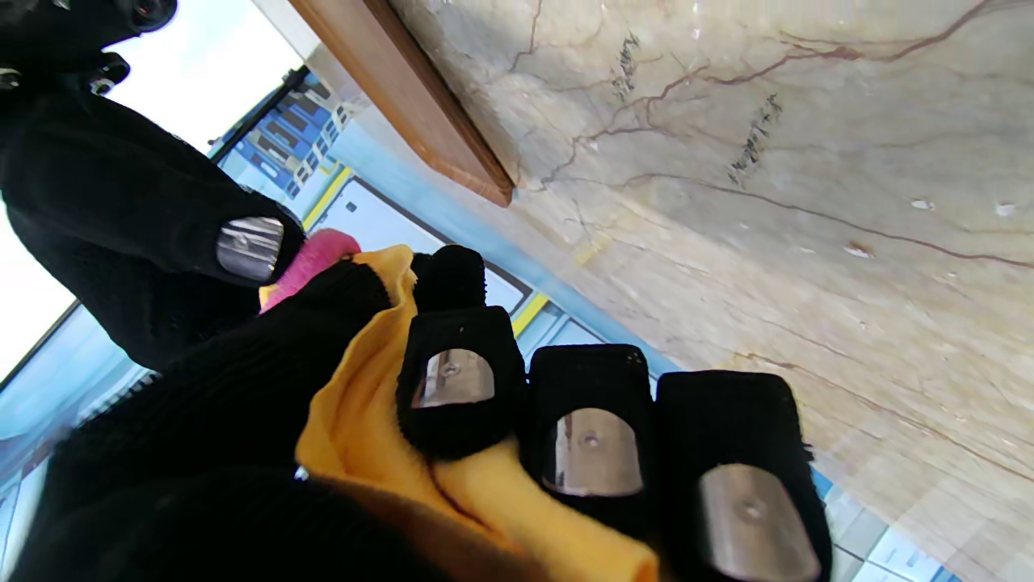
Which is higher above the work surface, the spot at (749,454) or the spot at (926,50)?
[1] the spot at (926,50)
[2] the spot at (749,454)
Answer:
[2]
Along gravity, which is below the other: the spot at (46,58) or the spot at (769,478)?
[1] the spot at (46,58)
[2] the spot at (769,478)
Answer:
[2]
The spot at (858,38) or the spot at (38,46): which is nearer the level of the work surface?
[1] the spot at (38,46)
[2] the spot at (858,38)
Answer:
[2]
